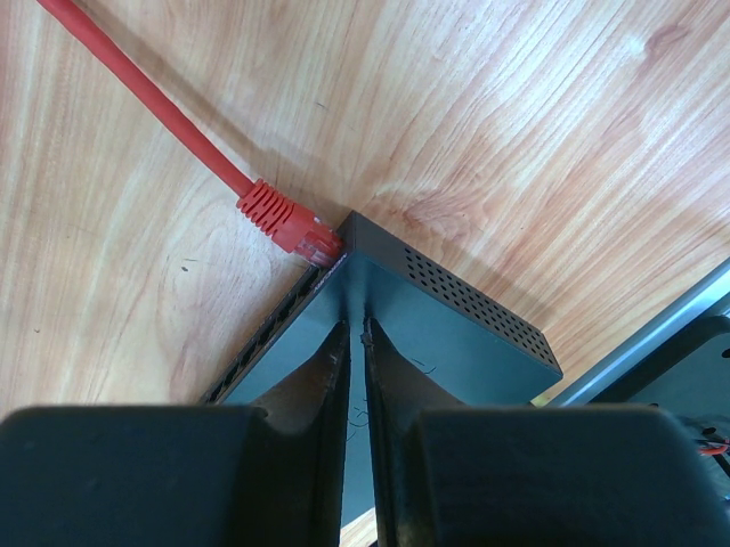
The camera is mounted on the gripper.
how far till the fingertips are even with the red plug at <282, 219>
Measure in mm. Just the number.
18
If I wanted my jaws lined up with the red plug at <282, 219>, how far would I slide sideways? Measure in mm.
23 left
